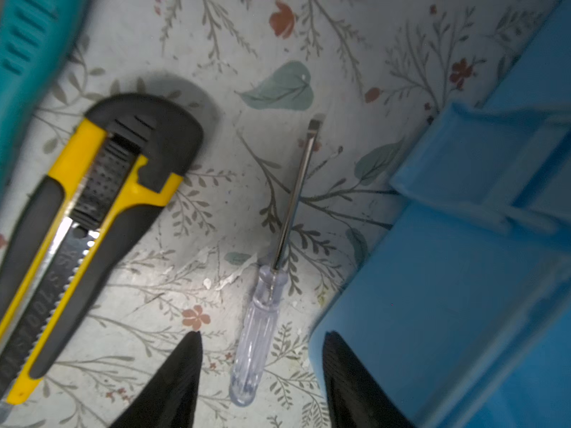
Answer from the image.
### If the blue handle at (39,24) were moved to the opposite side of the gripper, would it then be to the left of the gripper from the camera's view?
no

### If you kept only the pixel columns with index above width / 2, would the blue handle still be visible?
no

